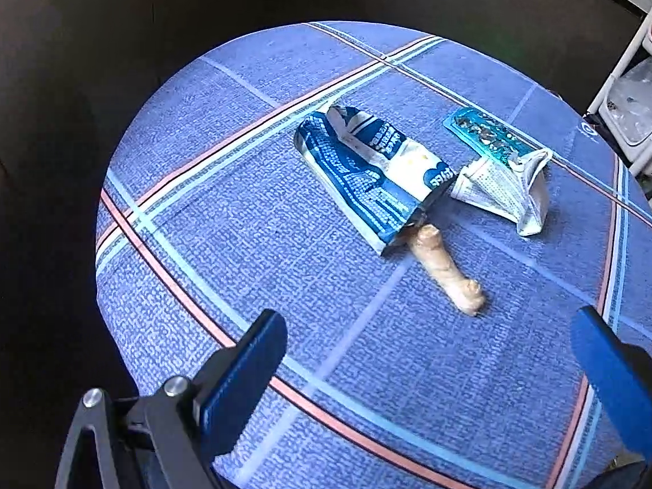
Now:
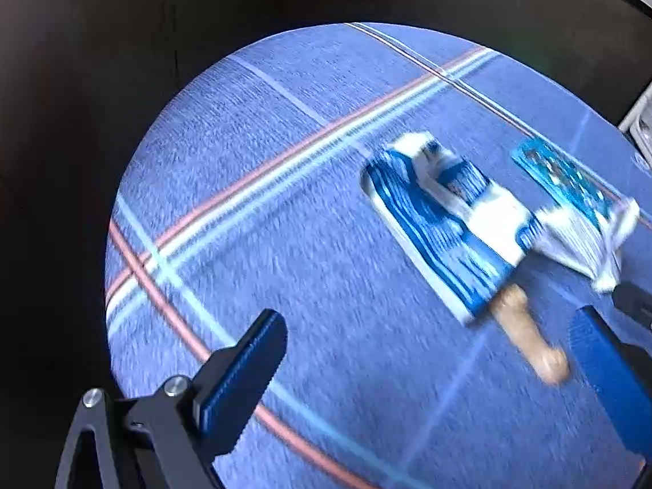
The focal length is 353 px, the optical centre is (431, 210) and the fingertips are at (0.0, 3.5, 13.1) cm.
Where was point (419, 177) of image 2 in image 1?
[337, 132]
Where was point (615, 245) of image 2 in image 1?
[529, 190]
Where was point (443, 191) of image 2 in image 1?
[363, 146]
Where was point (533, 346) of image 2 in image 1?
[450, 278]
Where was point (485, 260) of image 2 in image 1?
[398, 200]
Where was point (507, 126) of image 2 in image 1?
[443, 100]
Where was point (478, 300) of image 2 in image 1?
[391, 232]
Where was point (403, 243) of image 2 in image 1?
[328, 188]
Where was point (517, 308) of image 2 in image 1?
[433, 244]
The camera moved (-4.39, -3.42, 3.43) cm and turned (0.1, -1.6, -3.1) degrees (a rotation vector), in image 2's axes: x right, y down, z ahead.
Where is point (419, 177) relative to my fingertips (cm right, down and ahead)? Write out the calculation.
Same point in image 1: (337, 132)
Lens distortion: small
With the camera's turn undone = (337, 132) rotated by (-0.1, 1.6, 3.1) degrees = (352, 129)
Shift in x = 352 - 419 = -67 px
Pixels from centre = 352 - 431 = -79 px
Depth = (focal length · move right - pixels from centre · move ahead) / shift = (353 · (-4.39) - (-79) · 3.43) / (-67) = (-1549.67 - (-270.97)) / (-67) = -1278.7 / (-67) = 19.1 cm
Right of the camera = (x - centre x) · depth / focal length = (419 - 431) · 19.1 / 353 = -0.6 cm
Down from the camera = (y - centre y) · depth / focal length = (177 - 210) · 19.1 / 353 = -1.8 cm
Offset = (right, down, depth) - fingertips = (-0.6, -1.8, 19.1) - (0.0, 3.5, 13.1) = (-0.6, -5.3, 6.0) cm
Is that point where the fingertips would close? no
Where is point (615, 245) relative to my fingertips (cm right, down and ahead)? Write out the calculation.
Same point in image 1: (529, 190)
Lens distortion: too large to triangulate
Depth ≈ 21.2 cm
Right of the camera ≈ 12.3 cm
Down from the camera ≈ 2.3 cm
Offset = (right, down, depth) - fingertips = (12.3, 2.3, 21.2) - (0.0, 3.5, 13.1) = (12.3, -1.2, 8.1) cm
Is that point where the fingertips would close? no
